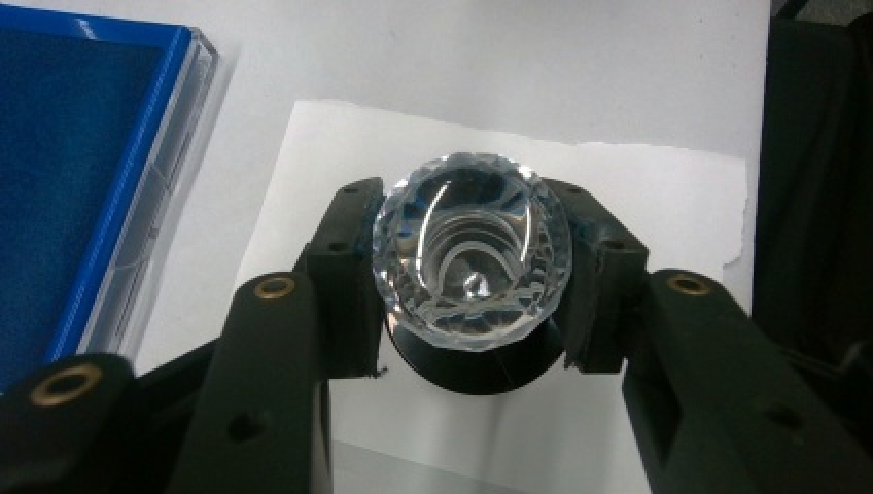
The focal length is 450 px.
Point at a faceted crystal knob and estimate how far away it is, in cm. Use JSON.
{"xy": [470, 233], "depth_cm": 9.7}
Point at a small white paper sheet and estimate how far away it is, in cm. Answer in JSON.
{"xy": [538, 439], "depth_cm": 12.5}
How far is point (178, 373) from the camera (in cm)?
7.1
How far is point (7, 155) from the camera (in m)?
0.147
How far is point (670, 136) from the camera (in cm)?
14.1
